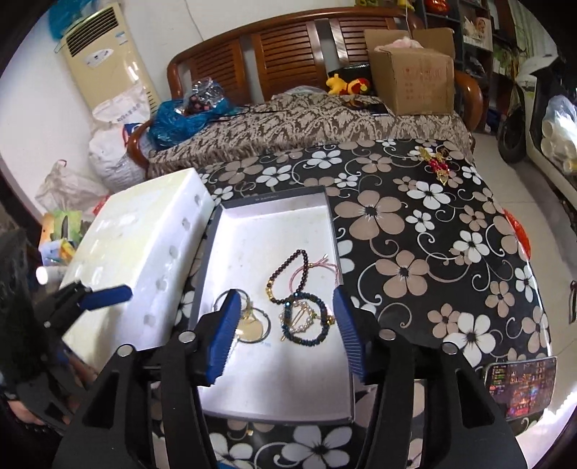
<question>The surface at <465, 267> nearer to the lens than the surface at <339, 75>? (Y/N)</question>
<answer>Y</answer>
<question>At what distance from the camera does the surface at <443, 104> appear (metres)?</question>
<answer>0.595 metres</answer>
<question>nearer the camera? the surface at <409, 297> or the surface at <193, 123></question>
<answer>the surface at <409, 297></answer>
<question>What distance separates the surface at <176, 116> from the surface at <409, 297> (metres)?</question>
<answer>1.313 metres</answer>
<question>Find out if the surface at <333, 109> is farther than 0.4 metres from the camera
(Y/N)</question>
<answer>Y</answer>
